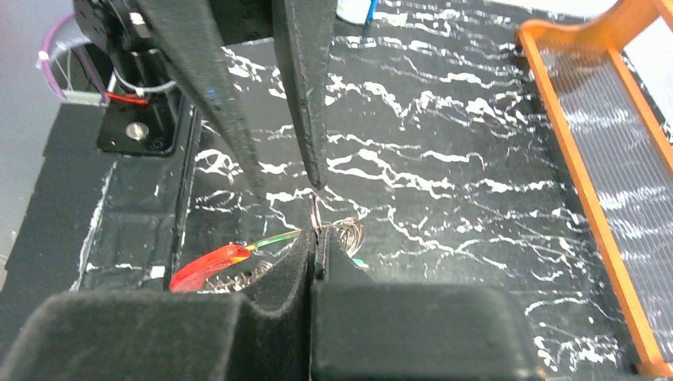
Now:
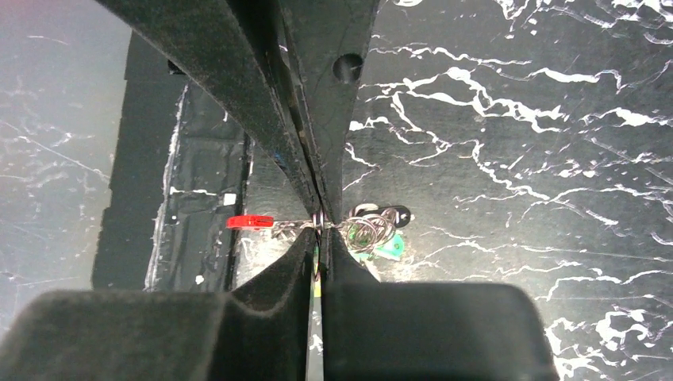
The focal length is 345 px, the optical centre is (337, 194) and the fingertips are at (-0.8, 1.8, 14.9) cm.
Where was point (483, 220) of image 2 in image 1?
[405, 272]
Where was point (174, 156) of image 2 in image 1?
[96, 231]
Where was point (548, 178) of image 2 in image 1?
[449, 233]
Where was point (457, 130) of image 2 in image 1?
[373, 198]
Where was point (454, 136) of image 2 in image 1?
[371, 203]
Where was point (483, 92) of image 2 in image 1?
[389, 168]
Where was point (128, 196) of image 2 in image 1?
[31, 276]
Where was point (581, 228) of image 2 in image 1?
[482, 272]
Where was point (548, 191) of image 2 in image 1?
[451, 244]
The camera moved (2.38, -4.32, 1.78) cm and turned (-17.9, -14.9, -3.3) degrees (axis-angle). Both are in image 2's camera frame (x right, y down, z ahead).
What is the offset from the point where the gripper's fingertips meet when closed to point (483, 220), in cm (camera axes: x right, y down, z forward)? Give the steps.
Same point in image 1: (405, 272)
Lens distortion: small
Without the rotation = (405, 272) rotated by (17.9, 14.9, 3.3) degrees = (501, 171)
Disparity in y = 171 − 220 = -49 px
Pixels from centre = 171 − 194 = -23 px
Depth = (focal length × move down − pixels from centre × move ahead) / disparity = (345 × (-4.32) − (-23) × 1.78) / (-49) = (-1490.4 − (-40.94)) / (-49) = -1449.46 / (-49) = 29.6 cm
Right of the camera = (x − centre x) × depth / focal length = (483 − 337) × 29.6 / 345 = 12.5 cm
Down from the camera = (y − centre y) × depth / focal length = (220 − 194) × 29.6 / 345 = 2.2 cm
From the fingertips = (right, down, depth) − fingertips = (12.5, 2.2, 29.6) − (-0.8, 1.8, 14.9) = (13.3, 0.4, 14.7) cm
Would closing now pinch that exact spot? no
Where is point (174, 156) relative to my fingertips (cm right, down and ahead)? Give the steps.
Same point in image 1: (96, 231)
Lens distortion: small
Without the rotation = (96, 231) rotated by (17.9, 14.9, 3.3) degrees = (210, 114)
Disparity in y = 114 − 156 = -42 px
Pixels from centre = 114 − 194 = -80 px
Depth = (focal length × move down − pixels from centre × move ahead) / disparity = (345 × (-4.32) − (-80) × 1.78) / (-42) = (-1490.4 − (-142.4)) / (-42) = -1348 / (-42) = 32.1 cm
Right of the camera = (x − centre x) × depth / focal length = (174 − 337) × 32.1 / 345 = -15.2 cm
Down from the camera = (y − centre y) × depth / focal length = (156 − 194) × 32.1 / 345 = -3.5 cm
From the fingertips = (right, down, depth) − fingertips = (-15.2, -3.5, 32.1) − (-0.8, 1.8, 14.9) = (-14.4, -5.3, 17.2) cm
Would closing now pinch that exact spot? no
